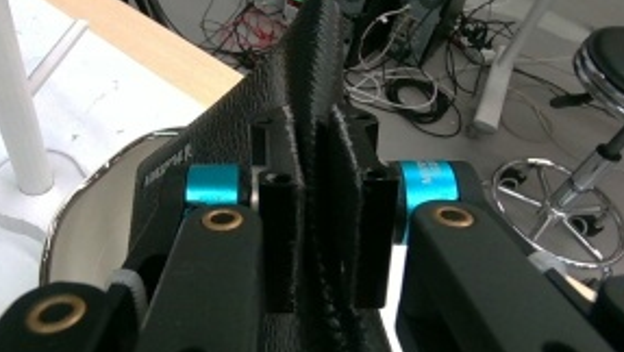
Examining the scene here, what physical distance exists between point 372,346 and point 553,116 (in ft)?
5.853

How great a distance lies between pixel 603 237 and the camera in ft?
4.241

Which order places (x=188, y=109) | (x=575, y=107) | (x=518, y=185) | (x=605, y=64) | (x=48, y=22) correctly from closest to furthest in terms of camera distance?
(x=188, y=109) < (x=48, y=22) < (x=605, y=64) < (x=518, y=185) < (x=575, y=107)

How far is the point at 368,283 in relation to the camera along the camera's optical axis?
97 mm

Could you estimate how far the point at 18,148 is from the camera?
0.248 meters

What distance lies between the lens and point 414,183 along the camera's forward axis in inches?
3.49

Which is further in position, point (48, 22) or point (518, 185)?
point (518, 185)

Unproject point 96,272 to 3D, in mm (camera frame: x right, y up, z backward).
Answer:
(-93, -42, -197)

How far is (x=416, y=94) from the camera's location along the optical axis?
1.583 m

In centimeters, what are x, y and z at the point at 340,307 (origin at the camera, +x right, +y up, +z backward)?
(0.6, -2.9, -10.6)

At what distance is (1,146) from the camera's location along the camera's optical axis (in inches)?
12.03

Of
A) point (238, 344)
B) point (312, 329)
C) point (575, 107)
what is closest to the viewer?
point (238, 344)

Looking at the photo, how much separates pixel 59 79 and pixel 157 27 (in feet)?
0.432

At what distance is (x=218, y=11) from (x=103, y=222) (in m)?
1.686

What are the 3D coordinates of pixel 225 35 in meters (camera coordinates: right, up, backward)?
(-0.310, 0.496, -1.647)

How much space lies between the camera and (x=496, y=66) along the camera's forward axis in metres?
1.678

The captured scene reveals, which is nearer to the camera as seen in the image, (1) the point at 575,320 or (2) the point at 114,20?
(1) the point at 575,320

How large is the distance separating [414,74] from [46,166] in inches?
58.22

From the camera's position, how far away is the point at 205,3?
69.37 inches

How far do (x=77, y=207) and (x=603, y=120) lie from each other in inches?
75.38

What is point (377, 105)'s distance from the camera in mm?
1507
